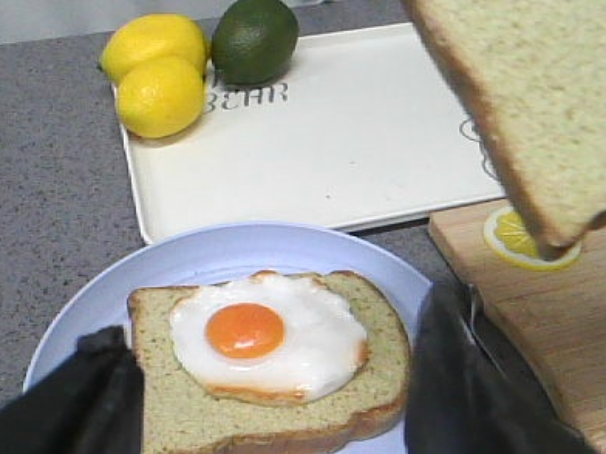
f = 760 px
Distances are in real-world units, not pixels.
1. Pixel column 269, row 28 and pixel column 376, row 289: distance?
27.9 centimetres or so.
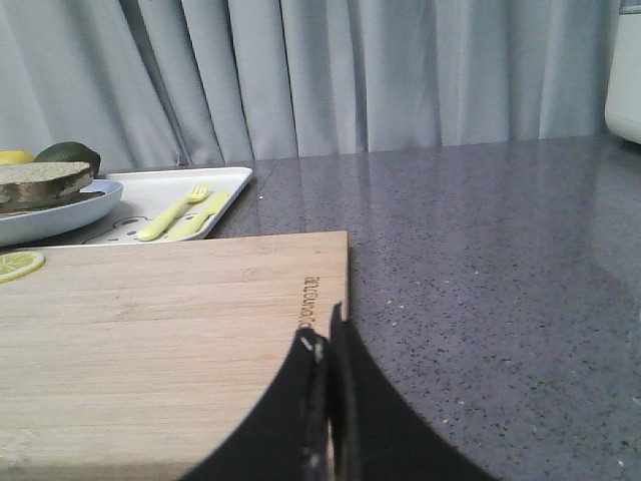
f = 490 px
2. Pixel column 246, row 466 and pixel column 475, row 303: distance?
28.4 centimetres or so.
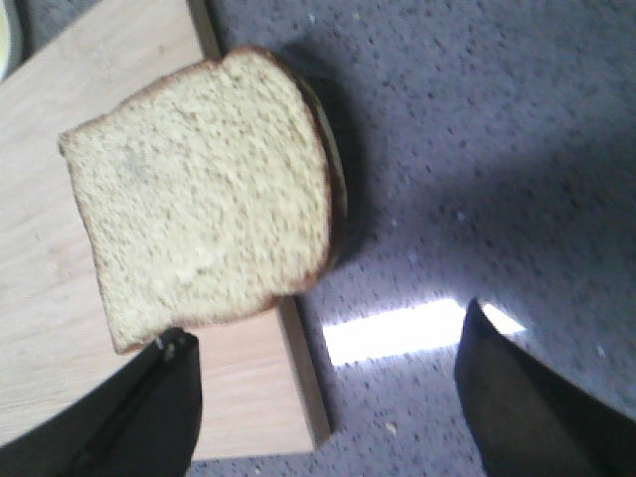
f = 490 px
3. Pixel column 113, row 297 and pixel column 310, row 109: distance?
14.2 centimetres or so.
